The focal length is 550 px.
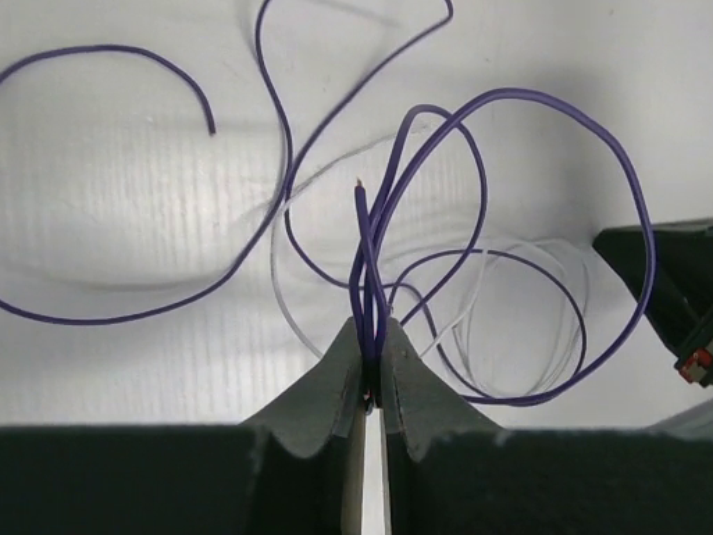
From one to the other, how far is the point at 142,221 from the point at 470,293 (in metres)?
0.15

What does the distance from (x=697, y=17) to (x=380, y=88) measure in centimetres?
25.4

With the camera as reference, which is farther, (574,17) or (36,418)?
(574,17)

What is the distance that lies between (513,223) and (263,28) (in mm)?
152

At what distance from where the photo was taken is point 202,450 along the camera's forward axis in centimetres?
3.2

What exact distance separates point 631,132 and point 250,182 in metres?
0.24

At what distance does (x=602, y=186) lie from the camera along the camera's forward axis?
30.9 cm

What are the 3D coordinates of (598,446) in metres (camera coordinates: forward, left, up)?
(0.031, -0.014, -0.010)

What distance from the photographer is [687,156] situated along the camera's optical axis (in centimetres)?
35.1

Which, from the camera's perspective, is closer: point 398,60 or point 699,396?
point 398,60

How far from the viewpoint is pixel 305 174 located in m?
0.22

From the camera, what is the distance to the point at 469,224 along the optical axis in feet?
0.86

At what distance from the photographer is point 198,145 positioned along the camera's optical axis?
195 millimetres

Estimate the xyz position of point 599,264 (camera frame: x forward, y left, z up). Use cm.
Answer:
(31.5, -14.2, 0.1)

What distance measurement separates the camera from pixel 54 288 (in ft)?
0.58

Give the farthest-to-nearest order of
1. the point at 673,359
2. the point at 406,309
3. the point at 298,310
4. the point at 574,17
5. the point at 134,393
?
the point at 673,359
the point at 574,17
the point at 406,309
the point at 298,310
the point at 134,393

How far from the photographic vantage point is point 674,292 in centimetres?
27.3

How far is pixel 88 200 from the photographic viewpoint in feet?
0.59

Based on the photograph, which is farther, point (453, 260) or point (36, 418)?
point (453, 260)

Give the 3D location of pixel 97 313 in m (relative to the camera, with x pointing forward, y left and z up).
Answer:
(0.185, 0.089, -0.016)

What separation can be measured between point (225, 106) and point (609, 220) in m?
0.23

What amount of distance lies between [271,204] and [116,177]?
0.182 ft

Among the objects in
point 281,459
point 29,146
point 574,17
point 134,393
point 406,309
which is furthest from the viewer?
point 574,17
